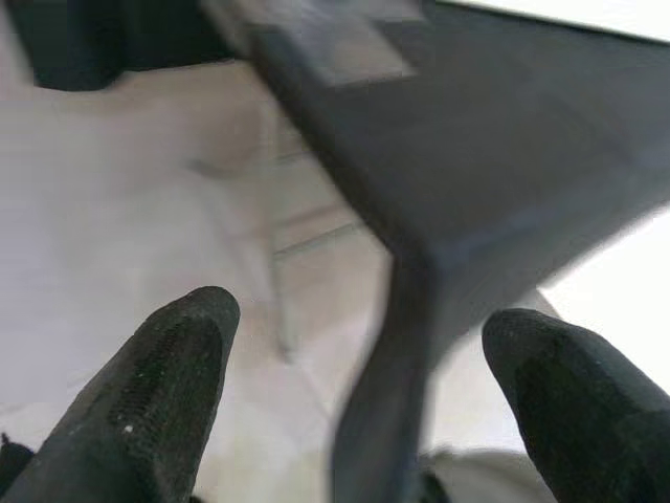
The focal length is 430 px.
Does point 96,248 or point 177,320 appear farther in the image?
point 96,248

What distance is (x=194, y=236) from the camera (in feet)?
2.81

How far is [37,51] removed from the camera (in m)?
0.84

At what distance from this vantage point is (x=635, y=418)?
61 millimetres

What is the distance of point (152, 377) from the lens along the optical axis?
2.55 inches

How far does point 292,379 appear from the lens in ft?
2.54

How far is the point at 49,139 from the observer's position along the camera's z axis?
0.86 m

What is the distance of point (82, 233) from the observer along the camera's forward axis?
80.4 cm

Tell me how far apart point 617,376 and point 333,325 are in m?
0.79

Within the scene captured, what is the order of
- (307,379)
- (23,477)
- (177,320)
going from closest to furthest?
(23,477), (177,320), (307,379)

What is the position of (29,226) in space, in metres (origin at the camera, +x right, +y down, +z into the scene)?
(-0.578, -0.046, 0.789)

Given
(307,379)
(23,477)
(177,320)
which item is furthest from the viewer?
(307,379)

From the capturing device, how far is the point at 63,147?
0.86 metres

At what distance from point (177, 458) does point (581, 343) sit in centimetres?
7.0

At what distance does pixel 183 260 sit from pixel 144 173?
8.61 inches

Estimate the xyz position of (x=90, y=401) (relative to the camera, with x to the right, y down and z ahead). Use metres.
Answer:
(-0.036, 0.022, 0.061)

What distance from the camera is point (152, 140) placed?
938 mm

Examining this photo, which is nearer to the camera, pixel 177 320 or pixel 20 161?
pixel 177 320

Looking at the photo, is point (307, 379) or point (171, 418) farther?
point (307, 379)

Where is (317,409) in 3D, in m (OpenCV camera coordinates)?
(-0.041, 0.282, 0.765)

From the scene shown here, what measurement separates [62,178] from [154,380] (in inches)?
37.08

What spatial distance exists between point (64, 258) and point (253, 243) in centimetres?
34.8

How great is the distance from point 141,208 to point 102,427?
88.0 cm
